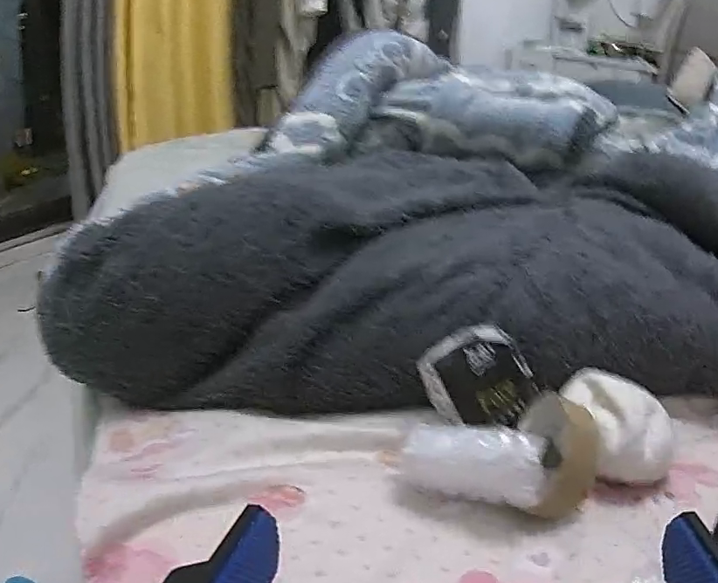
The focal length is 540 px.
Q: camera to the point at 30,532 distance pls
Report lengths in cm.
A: 72.9 cm
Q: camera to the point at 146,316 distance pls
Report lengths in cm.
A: 28.0 cm
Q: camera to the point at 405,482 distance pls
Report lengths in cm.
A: 24.2 cm
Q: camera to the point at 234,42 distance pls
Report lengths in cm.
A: 176.9 cm
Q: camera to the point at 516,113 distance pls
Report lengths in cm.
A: 56.2 cm
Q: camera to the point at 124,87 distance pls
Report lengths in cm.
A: 166.0 cm
